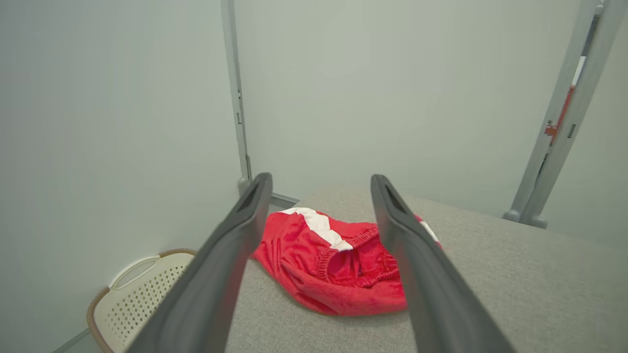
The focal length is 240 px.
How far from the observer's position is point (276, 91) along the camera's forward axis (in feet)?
2.972

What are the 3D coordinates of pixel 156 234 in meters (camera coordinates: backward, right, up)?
(-0.636, -0.425, -0.179)

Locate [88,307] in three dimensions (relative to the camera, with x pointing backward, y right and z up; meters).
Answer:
(-0.521, -0.522, -0.324)

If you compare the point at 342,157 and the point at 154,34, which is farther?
the point at 342,157

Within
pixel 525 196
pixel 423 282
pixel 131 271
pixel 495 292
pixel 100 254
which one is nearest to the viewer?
pixel 423 282

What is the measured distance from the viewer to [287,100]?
2.948ft

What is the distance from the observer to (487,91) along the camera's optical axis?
0.613 metres

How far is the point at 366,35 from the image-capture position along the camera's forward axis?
69.5 centimetres

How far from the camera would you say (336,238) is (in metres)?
0.324

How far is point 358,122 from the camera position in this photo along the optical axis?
0.805m

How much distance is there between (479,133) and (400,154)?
223mm

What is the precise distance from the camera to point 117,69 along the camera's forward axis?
480mm

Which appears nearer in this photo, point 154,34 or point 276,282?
point 276,282

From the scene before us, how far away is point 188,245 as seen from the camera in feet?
2.383

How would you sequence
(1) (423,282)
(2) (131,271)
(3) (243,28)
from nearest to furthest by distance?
(1) (423,282), (2) (131,271), (3) (243,28)

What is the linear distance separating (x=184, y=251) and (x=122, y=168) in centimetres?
30.2

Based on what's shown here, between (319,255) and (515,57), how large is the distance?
26.45 inches

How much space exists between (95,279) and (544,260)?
0.875m

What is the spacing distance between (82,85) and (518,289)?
30.71 inches

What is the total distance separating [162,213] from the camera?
0.635m

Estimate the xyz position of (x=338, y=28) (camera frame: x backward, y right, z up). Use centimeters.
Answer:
(-72.4, 7.5, 42.7)

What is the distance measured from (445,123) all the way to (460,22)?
258mm
